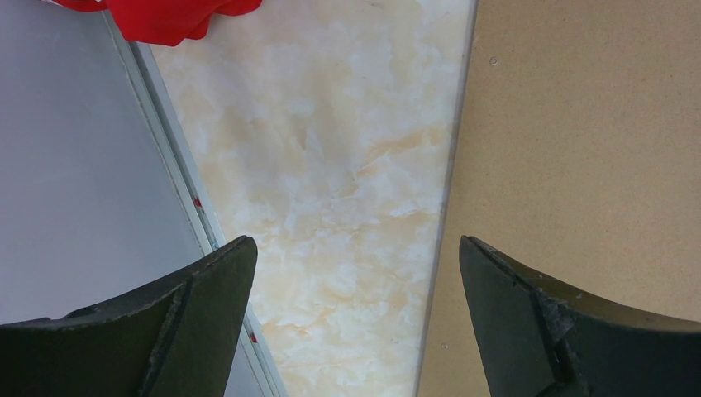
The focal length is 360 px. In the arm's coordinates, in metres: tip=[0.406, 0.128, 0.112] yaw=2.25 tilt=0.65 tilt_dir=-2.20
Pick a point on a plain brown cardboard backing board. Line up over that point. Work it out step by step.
Plain brown cardboard backing board: pixel (575, 184)
Going straight down, the gripper lands at: (383, 195)
Error right in the picture ≈ 0.117 m
Error up in the picture ≈ 0.012 m
Picture right, in the arm's axes = (cos(yaw), sin(yaw)) = (cos(2.25), sin(2.25)) = (-0.628, 0.778)
Picture up, in the arm's axes = (-sin(yaw), cos(yaw)) = (-0.778, -0.628)
Move = error right × picture right + error up × picture up = 0.117 × (-0.628, 0.778) + 0.012 × (-0.778, -0.628) = (-0.083, 0.083) m
Goal = tip + move = (0.406, 0.128) + (-0.083, 0.083) = (0.323, 0.211) m
Length of the move = √((-0.083)² + 0.083²) = 0.117 m
Lined up before moving (within 0.02 m)? 0.117 ≥ 0.02, so no
